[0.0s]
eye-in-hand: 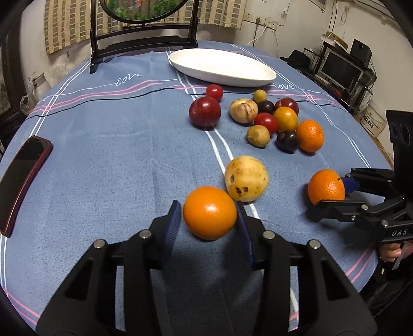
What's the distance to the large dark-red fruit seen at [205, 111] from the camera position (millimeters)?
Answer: The camera is 171 mm from the large dark-red fruit seen at [205, 111].
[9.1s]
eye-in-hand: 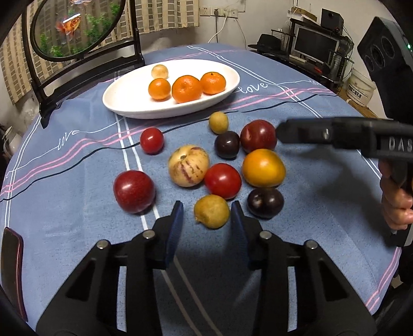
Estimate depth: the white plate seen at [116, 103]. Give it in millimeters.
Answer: Roughly 234 mm.
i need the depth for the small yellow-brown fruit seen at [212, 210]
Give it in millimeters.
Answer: I'd say 114 mm.
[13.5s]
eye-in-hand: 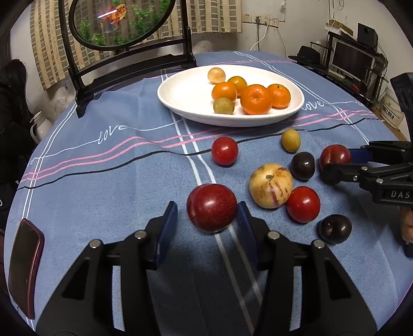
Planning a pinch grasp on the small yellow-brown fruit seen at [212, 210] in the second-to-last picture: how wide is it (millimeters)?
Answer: The small yellow-brown fruit seen at [212, 210] in the second-to-last picture: about 29 mm.
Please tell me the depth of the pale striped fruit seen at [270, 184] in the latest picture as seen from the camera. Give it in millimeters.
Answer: The pale striped fruit seen at [270, 184] in the latest picture sits about 116 mm away.
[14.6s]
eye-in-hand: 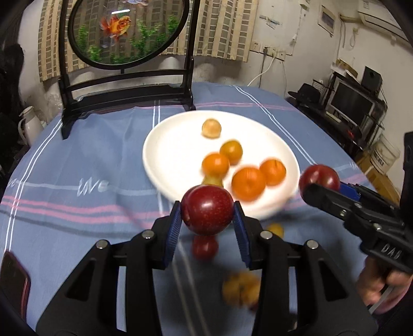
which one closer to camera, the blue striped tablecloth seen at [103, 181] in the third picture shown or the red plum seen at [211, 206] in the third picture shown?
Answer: The red plum, it seems.
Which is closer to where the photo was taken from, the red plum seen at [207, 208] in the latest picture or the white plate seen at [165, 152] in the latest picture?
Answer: Going with the red plum.
